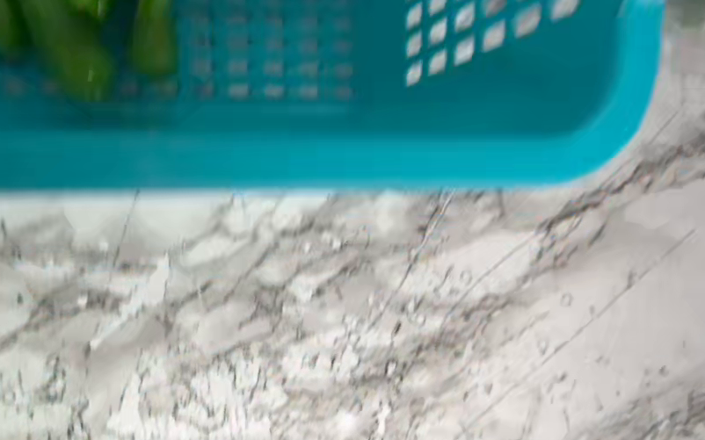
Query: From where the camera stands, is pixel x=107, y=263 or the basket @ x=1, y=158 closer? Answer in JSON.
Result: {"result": "basket @ x=1, y=158"}
